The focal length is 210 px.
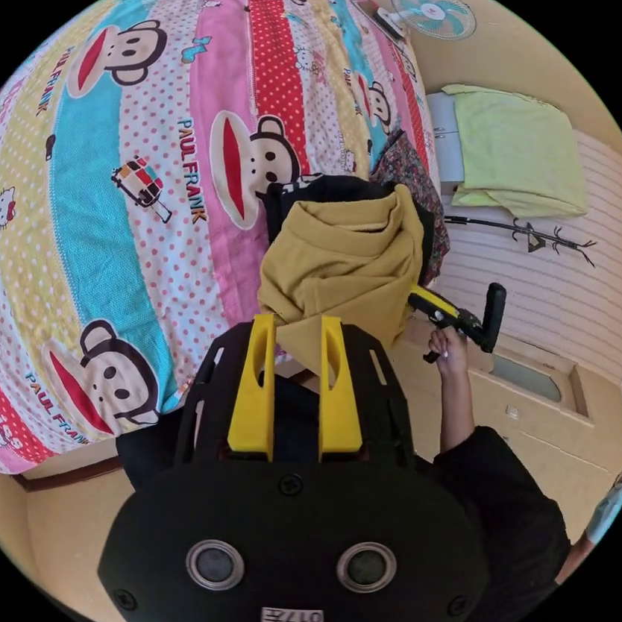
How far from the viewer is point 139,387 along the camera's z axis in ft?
0.724

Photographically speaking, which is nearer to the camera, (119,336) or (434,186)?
(119,336)

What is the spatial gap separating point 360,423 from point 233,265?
0.912 feet

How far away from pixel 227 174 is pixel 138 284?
0.643ft

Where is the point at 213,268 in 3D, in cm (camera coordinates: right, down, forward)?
(-13.4, -6.1, 26.9)

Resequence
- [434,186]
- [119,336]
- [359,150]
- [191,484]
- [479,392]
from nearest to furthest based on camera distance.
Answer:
[191,484]
[119,336]
[359,150]
[434,186]
[479,392]

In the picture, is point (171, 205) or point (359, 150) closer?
point (171, 205)

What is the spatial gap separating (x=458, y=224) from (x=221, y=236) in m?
2.149

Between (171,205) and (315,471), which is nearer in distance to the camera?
(315,471)

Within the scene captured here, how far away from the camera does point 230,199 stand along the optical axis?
0.870 ft

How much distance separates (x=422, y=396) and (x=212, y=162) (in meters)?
1.446

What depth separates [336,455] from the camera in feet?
0.192

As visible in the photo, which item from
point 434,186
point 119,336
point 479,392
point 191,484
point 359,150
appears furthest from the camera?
point 479,392

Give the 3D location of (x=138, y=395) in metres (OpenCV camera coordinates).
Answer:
(-0.244, 0.118, 0.220)

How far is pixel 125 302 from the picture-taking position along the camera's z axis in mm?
202

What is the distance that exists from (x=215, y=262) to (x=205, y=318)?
3.15 inches

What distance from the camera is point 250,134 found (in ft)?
0.819

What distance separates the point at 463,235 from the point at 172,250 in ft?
7.297

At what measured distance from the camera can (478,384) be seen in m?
1.147

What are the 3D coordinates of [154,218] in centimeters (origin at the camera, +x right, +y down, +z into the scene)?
(-19.5, -11.9, 20.5)

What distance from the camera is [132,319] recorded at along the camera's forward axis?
0.211m

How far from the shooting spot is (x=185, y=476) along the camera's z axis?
0.134ft

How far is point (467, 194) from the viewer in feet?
4.270
